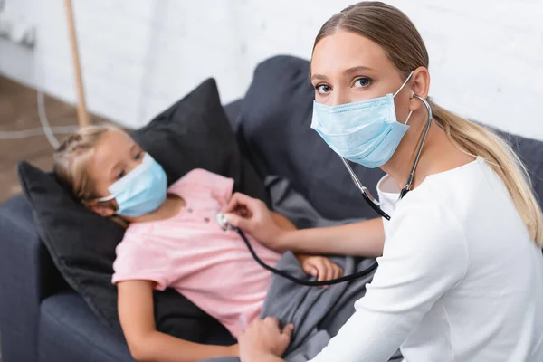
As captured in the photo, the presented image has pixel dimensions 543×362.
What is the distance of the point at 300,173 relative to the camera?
1775 millimetres

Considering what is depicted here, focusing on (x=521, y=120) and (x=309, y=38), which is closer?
(x=521, y=120)

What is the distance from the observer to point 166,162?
1.70 meters

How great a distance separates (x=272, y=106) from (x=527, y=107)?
0.70m

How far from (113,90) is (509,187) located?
2.36 metres

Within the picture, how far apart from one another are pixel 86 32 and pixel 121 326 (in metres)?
1.98

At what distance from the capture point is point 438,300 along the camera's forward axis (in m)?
1.01

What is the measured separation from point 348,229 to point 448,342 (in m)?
0.51

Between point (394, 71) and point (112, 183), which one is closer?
point (394, 71)

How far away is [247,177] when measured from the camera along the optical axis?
1778 mm

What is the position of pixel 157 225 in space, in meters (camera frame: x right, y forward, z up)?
(-0.27, 1.54, -0.11)

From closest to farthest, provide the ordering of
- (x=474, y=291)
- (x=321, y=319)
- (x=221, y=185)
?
1. (x=474, y=291)
2. (x=321, y=319)
3. (x=221, y=185)

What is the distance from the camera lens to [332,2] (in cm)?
205

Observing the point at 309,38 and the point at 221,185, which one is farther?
the point at 309,38

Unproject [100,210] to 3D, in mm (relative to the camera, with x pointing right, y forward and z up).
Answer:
(-415, 1574, -72)

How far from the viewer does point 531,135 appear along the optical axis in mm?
1774

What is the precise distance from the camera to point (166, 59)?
2777mm

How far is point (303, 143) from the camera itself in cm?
175

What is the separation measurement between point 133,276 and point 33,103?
2.19 metres

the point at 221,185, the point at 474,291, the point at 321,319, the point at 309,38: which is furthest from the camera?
the point at 309,38

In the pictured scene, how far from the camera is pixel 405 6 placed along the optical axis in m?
1.90

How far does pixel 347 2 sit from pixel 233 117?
0.51m

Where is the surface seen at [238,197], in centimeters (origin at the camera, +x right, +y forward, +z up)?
(-8, 160, -4)
